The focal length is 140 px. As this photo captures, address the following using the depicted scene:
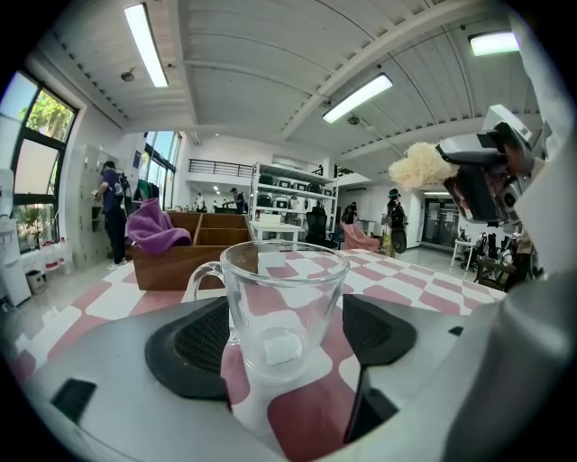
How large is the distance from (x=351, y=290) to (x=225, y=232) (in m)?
0.26

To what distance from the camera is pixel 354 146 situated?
3045 millimetres

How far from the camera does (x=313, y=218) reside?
8.951 feet

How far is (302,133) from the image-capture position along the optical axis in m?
2.80

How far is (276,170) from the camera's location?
8.627ft

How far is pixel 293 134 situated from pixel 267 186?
165.4 centimetres

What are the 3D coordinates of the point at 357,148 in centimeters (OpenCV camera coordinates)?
(182.1, -221.1, 309.4)

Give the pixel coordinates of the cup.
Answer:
(283,297)

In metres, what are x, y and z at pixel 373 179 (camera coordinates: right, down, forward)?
(3.129, -1.928, 4.405)

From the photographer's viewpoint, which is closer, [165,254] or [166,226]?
[165,254]

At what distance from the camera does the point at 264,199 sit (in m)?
2.54

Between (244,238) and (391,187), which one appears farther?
(391,187)

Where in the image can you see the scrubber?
[420, 166]

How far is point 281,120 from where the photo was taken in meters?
2.35

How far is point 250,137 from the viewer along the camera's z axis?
2.67m

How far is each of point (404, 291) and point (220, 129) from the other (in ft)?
11.42

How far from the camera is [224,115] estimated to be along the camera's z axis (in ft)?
6.86

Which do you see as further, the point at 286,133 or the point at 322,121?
the point at 286,133

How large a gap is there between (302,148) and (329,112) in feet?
5.18
